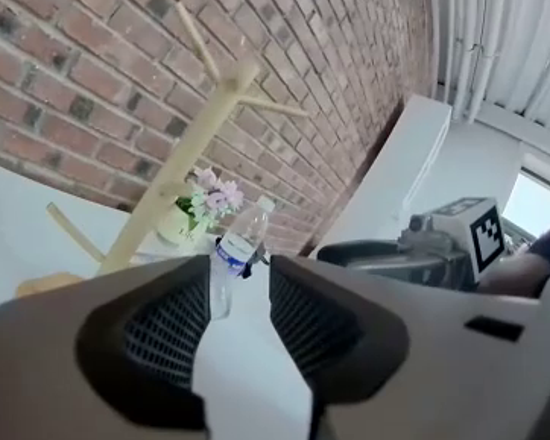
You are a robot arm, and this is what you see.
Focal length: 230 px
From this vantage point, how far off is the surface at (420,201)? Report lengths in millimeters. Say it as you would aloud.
Two thousand one hundred ninety-three millimetres.

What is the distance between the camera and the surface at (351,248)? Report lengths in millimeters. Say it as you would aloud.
Two hundred eighty-six millimetres.

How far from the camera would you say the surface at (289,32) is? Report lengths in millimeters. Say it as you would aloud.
Four hundred sixty-seven millimetres.

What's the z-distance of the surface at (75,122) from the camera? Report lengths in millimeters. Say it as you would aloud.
Two hundred ninety millimetres.

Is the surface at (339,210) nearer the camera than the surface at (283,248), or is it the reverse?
The surface at (283,248).

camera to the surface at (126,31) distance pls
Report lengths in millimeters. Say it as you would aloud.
Two hundred forty-seven millimetres.

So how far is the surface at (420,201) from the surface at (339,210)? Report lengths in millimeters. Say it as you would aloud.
One thousand two hundred five millimetres.

